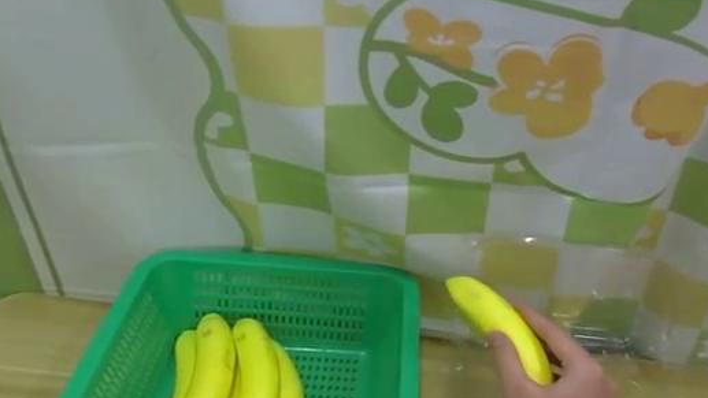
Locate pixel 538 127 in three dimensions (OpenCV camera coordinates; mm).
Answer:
(147, -63, 519)

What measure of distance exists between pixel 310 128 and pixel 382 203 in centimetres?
10.6

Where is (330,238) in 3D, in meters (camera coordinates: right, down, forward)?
(-0.021, 0.042, 0.667)

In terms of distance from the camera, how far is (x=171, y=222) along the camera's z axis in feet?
2.737

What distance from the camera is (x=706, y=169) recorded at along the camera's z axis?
581 millimetres

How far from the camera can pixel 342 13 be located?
0.502m

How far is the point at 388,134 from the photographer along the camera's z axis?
1.862 feet

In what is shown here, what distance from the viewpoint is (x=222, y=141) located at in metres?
0.599

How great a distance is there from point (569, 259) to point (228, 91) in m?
0.346

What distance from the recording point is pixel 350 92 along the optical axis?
0.540 meters

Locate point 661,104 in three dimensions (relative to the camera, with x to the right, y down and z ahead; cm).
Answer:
(23.8, -8.1, 49.1)

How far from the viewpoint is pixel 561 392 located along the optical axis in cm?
46.5

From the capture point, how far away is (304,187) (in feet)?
2.023

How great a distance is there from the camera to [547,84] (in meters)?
0.489
